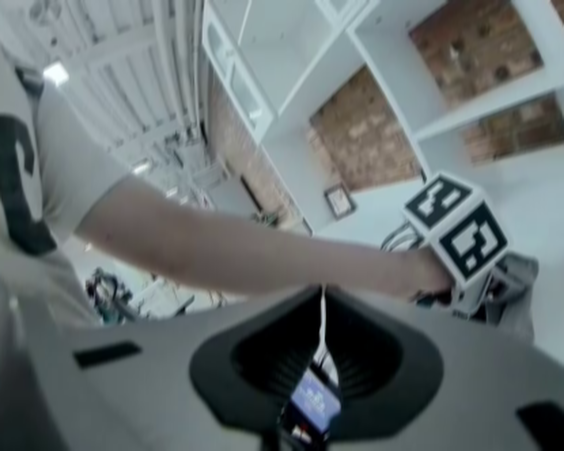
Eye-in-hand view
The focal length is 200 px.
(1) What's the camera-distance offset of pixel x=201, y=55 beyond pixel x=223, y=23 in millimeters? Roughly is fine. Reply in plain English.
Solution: From the camera, pixel x=201, y=55 is more distant than pixel x=223, y=23 by 1030 mm.
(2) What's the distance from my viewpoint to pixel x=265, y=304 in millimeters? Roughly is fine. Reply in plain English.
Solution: The depth at pixel x=265, y=304 is 94 mm.
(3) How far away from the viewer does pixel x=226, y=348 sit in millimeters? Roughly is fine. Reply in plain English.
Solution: The camera's distance to pixel x=226, y=348 comes out to 64 mm.
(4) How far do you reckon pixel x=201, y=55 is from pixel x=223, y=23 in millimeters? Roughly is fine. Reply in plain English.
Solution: Measured point to point, pixel x=201, y=55 and pixel x=223, y=23 are 1472 mm apart.
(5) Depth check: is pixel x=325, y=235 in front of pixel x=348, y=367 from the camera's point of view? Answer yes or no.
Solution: No.
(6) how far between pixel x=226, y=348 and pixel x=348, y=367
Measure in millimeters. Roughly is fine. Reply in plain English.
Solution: The distance of pixel x=226, y=348 from pixel x=348, y=367 is about 64 mm.
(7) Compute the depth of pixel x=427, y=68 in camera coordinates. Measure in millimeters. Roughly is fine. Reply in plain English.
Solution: The range from the camera to pixel x=427, y=68 is 333 mm.
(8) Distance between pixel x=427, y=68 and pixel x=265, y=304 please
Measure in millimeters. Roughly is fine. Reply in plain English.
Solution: The distance of pixel x=427, y=68 from pixel x=265, y=304 is about 603 mm.
